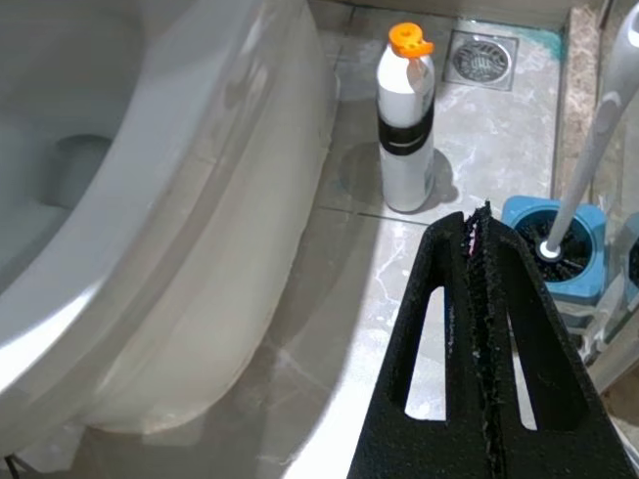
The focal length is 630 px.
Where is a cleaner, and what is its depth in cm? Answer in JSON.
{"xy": [406, 65], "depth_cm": 57.9}
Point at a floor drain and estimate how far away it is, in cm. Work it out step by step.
Position in the image: (479, 58)
Endpoints: (449, 54), (513, 64)
Size in the image = sqrt((513 - 449)^2 + (64 - 54)^2) = 65 px
Physical size ≈ 9.3 cm
Distance = focal length * physical size / size in the image = 630 * 9.3 / 65 = 90.1 cm
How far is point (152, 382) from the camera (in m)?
0.61
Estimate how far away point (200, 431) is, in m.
0.69
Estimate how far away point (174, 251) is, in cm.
39.9
